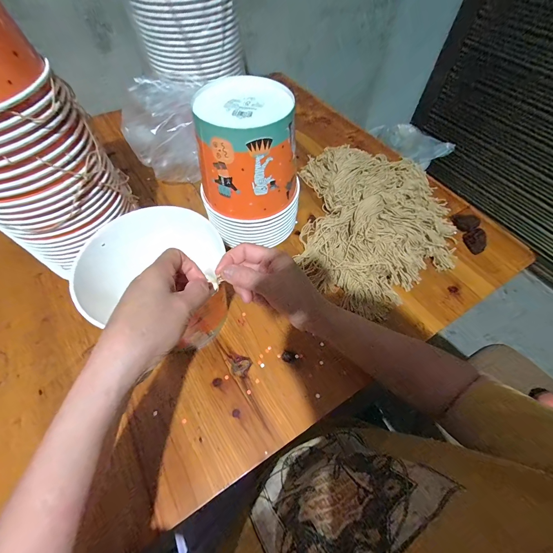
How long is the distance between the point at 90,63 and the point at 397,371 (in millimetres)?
867

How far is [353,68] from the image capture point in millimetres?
1123

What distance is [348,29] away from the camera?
1.019 metres

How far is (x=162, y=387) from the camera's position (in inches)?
13.89

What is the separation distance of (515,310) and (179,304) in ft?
4.639

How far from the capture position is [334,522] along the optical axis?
0.788 feet

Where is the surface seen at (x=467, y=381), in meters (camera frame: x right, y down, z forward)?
(0.207, 0.114, 0.289)

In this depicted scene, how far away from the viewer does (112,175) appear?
1.215 ft

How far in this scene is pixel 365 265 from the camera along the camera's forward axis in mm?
414

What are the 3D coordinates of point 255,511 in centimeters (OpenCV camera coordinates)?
(-2.3, 26.5, 30.0)

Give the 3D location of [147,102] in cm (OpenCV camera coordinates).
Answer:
(-22.2, -30.0, 45.8)

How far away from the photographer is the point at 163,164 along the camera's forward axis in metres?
0.521

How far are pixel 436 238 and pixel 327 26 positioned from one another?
1.114 metres

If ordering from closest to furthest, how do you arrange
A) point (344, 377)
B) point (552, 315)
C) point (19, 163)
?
point (19, 163) → point (344, 377) → point (552, 315)

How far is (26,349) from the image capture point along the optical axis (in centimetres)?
37.6

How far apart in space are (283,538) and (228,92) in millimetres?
515

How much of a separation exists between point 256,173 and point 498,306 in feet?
4.162

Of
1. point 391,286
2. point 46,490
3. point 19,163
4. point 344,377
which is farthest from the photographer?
point 391,286

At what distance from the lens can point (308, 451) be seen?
0.360 meters

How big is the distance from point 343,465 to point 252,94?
477 mm

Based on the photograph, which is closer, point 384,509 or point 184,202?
point 384,509

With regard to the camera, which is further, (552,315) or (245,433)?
(552,315)

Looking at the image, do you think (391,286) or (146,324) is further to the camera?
(391,286)
